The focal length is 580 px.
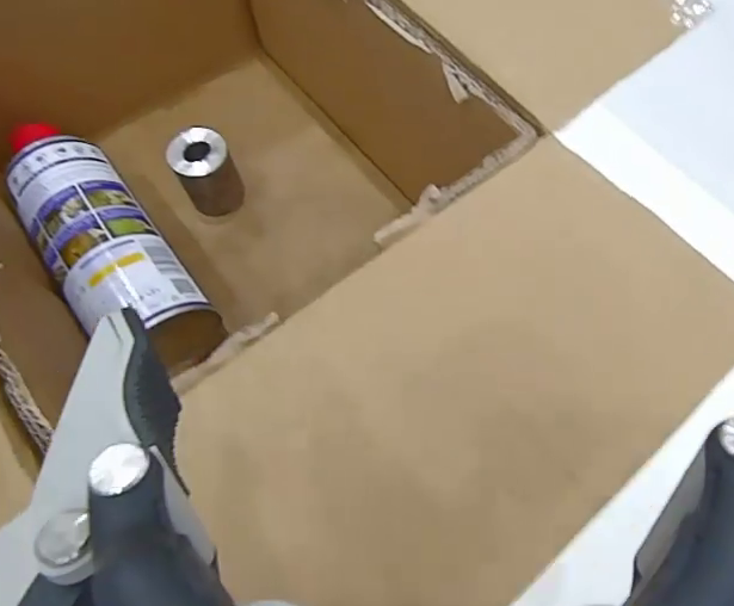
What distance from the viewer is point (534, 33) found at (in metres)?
0.258

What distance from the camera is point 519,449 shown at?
0.179 m

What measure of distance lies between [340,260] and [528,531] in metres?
0.263

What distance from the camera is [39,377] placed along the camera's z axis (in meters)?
0.238

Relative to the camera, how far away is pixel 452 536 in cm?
17.0

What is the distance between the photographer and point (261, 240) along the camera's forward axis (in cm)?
41.4

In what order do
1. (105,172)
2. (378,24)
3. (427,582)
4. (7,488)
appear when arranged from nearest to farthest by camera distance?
1. (427,582)
2. (7,488)
3. (378,24)
4. (105,172)

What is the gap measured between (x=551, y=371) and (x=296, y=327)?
0.093 meters

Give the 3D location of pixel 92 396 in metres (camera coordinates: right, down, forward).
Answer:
(-0.048, 0.016, 0.107)

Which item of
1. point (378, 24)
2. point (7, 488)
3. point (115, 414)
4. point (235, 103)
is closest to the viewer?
point (115, 414)

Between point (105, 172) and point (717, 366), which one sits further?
point (105, 172)

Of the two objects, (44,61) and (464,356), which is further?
(44,61)

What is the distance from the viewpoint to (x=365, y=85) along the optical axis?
36.4cm

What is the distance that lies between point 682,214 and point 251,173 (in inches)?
12.90

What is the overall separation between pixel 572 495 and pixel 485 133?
0.182m

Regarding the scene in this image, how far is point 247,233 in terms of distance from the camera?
41.7cm

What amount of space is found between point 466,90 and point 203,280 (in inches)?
8.83

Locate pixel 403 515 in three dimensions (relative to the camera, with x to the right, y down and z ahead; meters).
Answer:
(0.010, 0.065, 0.176)

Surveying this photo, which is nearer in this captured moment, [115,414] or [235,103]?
[115,414]

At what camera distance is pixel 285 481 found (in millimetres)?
187

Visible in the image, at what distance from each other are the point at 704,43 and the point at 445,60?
1.494m

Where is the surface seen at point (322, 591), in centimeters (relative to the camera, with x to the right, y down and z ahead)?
(-1.4, 8.3, 16.9)

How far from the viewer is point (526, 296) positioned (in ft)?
0.671
